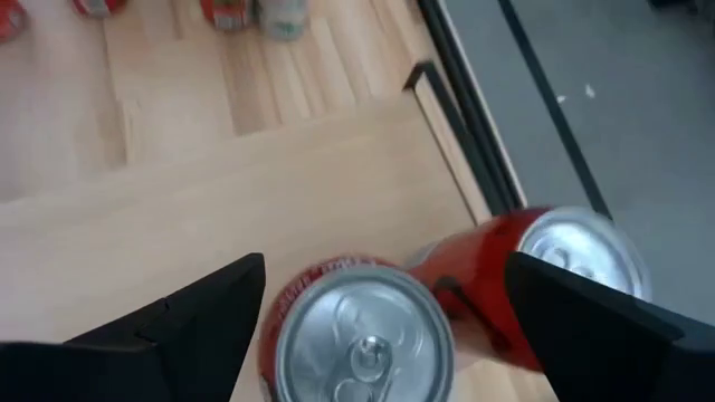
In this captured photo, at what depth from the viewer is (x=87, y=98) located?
0.375m

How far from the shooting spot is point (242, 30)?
17.00 inches

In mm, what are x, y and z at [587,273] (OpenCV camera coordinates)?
(83, 24, 128)

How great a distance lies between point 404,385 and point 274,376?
0.125 feet

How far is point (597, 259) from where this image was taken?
0.429 ft

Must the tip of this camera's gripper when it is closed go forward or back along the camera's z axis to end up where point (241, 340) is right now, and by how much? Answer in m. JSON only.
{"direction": "back", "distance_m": 0.019}

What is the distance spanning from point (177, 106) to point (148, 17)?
0.393 ft

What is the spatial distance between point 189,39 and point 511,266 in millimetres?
443

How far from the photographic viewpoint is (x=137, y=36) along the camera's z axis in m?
0.404

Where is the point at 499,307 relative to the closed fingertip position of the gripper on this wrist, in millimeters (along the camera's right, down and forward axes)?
(40, 18, 17)

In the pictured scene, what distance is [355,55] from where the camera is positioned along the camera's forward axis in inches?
17.91

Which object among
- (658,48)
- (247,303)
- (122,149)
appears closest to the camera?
(247,303)

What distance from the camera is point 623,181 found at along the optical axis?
1547 mm

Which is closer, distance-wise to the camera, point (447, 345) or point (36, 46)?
point (447, 345)

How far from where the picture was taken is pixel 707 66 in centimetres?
186.0

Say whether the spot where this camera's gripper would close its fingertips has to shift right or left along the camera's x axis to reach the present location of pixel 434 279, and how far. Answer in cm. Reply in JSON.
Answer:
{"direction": "right", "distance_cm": 2.6}

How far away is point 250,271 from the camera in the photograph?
93mm

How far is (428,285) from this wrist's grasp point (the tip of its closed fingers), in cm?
6.7

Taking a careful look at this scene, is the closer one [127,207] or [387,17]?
[127,207]

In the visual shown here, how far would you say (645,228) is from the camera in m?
1.505

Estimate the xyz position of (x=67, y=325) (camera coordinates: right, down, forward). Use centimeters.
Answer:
(-15.9, 6.7, 19.9)

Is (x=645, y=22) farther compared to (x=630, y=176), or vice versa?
(x=645, y=22)

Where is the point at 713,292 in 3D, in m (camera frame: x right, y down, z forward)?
(1.479, 0.361, 1.486)

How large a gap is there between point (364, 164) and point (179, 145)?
23.0cm

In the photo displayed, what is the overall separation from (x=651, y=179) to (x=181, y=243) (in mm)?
1968

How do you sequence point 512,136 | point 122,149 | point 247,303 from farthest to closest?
1. point 512,136
2. point 122,149
3. point 247,303

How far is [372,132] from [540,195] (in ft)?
4.550
